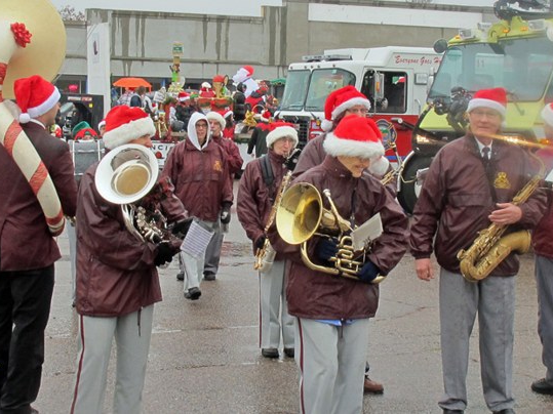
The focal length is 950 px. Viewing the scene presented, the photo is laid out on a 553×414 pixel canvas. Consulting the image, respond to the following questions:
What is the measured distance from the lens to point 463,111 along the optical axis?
12668 millimetres

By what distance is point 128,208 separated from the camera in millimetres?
5056

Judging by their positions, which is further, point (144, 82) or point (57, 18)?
point (144, 82)

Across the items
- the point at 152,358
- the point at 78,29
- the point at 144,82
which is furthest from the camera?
the point at 78,29

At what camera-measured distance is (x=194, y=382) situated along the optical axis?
6.65 meters

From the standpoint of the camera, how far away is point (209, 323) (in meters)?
8.45

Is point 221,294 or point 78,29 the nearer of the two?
point 221,294

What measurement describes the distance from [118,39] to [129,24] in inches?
30.8

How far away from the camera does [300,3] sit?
1444 inches

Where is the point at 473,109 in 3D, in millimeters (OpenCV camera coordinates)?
(1231, -612, 5963)

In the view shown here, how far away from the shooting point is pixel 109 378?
671 centimetres

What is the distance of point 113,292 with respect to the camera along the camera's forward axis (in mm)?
5056

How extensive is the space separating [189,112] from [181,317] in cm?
1220

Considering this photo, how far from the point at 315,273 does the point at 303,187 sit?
1.54 ft

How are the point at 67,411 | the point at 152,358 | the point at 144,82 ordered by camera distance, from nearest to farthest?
the point at 67,411
the point at 152,358
the point at 144,82

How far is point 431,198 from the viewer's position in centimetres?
585

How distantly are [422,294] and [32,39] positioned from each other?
17.7ft

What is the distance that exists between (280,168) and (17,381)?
10.2 feet

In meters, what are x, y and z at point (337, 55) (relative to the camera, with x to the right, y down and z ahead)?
(1.26, -3.14, 19.81)

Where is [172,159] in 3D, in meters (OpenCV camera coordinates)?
(-1.07, -0.49, 9.83)

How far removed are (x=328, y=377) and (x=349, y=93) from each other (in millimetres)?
2489

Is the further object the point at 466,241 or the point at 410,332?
the point at 410,332

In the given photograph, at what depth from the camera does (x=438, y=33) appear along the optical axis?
1398 inches
